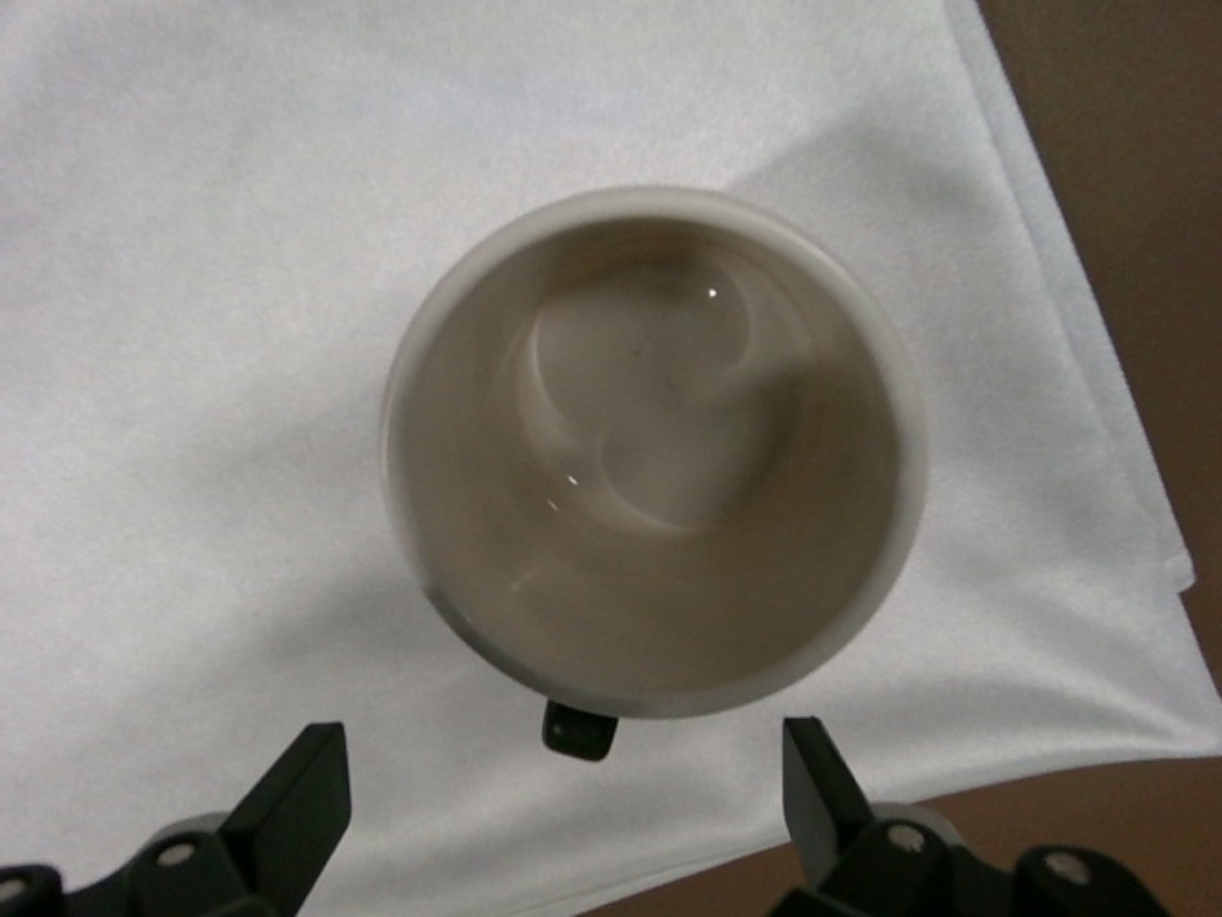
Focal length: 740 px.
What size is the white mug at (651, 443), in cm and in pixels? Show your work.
Real size ≈ 12.2 cm
Edges: (550, 206), (760, 696)
Size in pixels = √((760 - 550)² + (696 - 206)²) = 533 px
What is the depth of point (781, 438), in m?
0.205
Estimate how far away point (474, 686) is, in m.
0.237
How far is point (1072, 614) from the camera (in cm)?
20.1
